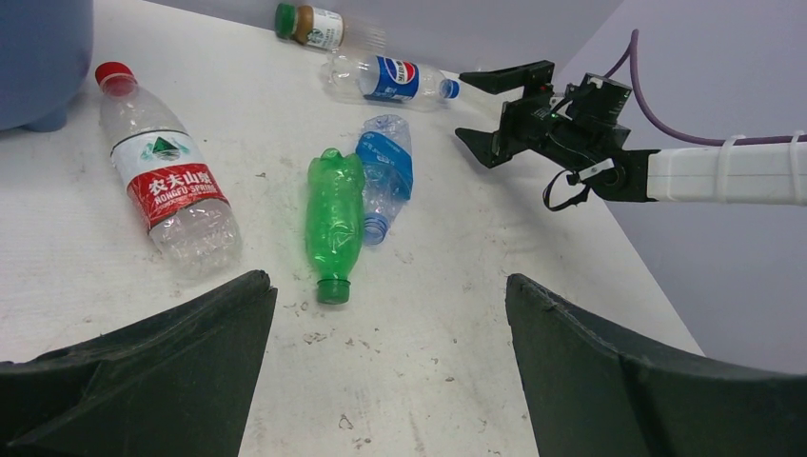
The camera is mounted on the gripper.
If I nudge the red-labelled bottle at (180, 202) horizontally to decrease its separation from the gripper, does it move left or right?
=> right
Looking at the front of a transparency of this image, is the green bottle at (334, 219) on the left or right of the red cap at (110, 69)?
=> right
Would turning the camera to the right make the red cap at (110, 69) drift toward the edge of the frame?
=> yes
Which side of the frame, left or right, holds the red-labelled bottle at (180, 202)?
=> left
